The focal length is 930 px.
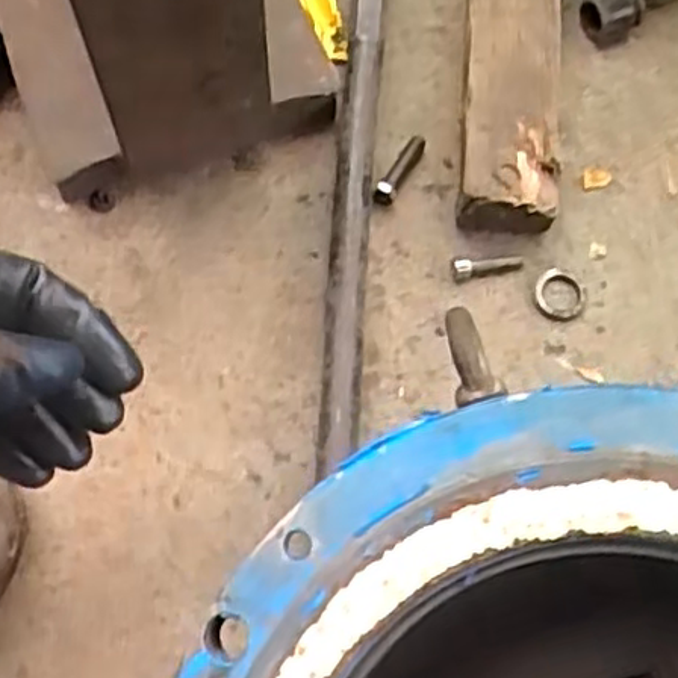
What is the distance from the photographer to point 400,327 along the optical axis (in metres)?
0.612

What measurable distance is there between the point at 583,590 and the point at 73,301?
0.263 meters

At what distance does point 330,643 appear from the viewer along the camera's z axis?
14.17 inches

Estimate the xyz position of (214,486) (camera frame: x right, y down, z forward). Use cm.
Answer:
(-7.6, 8.9, 57.2)

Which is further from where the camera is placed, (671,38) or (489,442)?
(671,38)

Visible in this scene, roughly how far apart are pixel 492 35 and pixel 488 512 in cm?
40.4

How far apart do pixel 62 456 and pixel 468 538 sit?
0.557ft

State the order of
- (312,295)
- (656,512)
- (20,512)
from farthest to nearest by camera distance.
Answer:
(312,295)
(20,512)
(656,512)

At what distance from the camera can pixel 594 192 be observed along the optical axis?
2.136 ft

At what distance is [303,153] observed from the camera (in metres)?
0.662

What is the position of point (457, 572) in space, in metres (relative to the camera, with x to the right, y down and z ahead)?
(0.046, 0.089, 0.361)

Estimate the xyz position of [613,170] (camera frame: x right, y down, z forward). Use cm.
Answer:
(19.8, -12.2, 66.5)

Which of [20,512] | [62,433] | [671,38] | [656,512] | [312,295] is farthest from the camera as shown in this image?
[671,38]

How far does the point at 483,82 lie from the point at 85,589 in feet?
1.342

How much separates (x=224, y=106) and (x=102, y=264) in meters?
0.135

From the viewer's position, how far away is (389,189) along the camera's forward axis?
63.3 cm

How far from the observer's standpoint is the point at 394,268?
63.0cm

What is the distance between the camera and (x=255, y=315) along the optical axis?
62.2 centimetres

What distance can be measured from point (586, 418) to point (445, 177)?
12.88 inches

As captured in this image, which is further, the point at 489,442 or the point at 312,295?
the point at 312,295

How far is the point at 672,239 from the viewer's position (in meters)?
0.642

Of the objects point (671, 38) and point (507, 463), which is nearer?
point (507, 463)

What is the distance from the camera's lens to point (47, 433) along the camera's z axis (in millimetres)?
393
